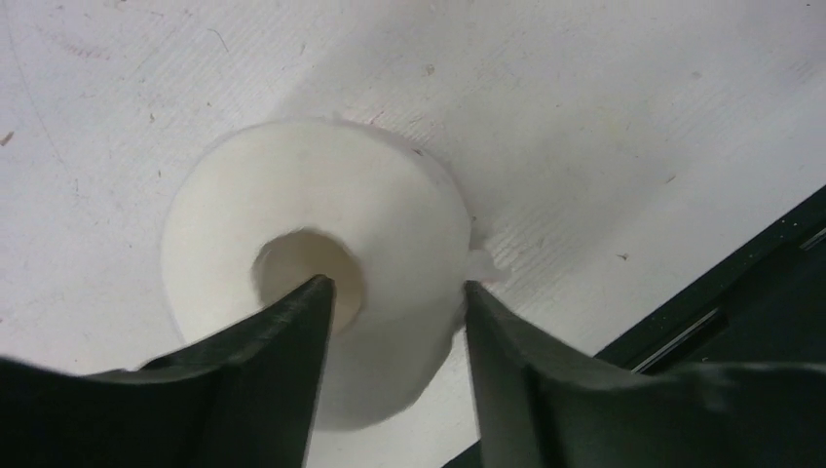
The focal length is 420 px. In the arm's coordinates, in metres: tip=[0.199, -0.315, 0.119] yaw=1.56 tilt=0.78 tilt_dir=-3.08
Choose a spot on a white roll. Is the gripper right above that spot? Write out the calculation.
White roll: pixel (317, 197)
Spot straight below the gripper: (396, 287)
Gap right in the picture ≈ -0.024 m
Gap up in the picture ≈ 0.032 m
Picture right, in the arm's axes = (cos(yaw), sin(yaw)) = (cos(1.56), sin(1.56)) = (0.011, 1.000)
Picture up, in the arm's axes = (-sin(yaw), cos(yaw)) = (-1.000, 0.011)
Move = gap right × picture right + gap up × picture up = -0.024 × (0.011, 1.000) + 0.032 × (-1.000, 0.011) = (-0.032, -0.024) m
Goal = tip + move = (0.199, -0.315) + (-0.032, -0.024) = (0.167, -0.339) m
Length of the move = √((-0.032)² + (-0.024)²) = 0.040 m
Lined up (within 0.02 m)? 0.040 ≥ 0.02, so no
